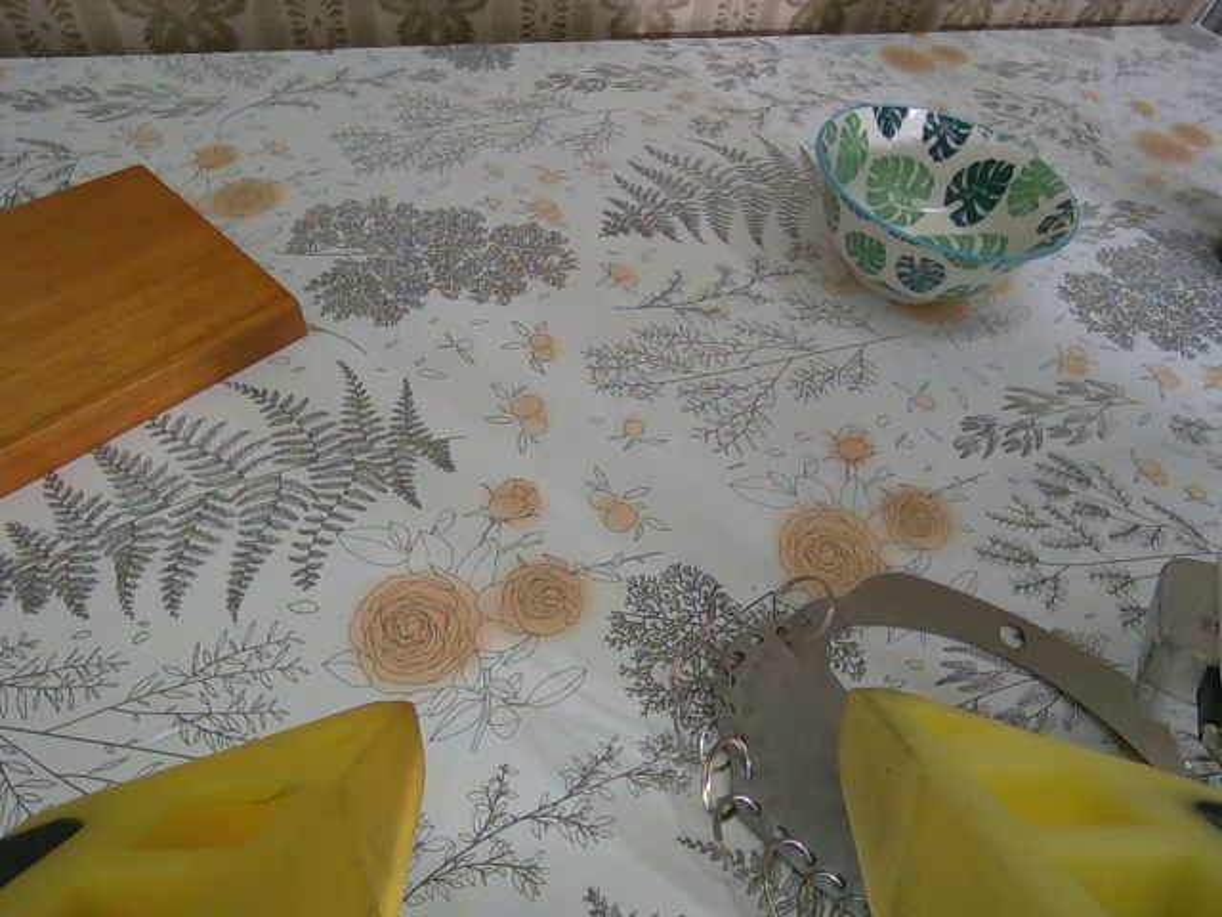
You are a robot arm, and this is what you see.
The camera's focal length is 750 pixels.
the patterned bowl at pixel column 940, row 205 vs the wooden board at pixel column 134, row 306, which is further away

The patterned bowl lies farther out.

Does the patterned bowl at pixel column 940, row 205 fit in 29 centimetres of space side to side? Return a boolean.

True

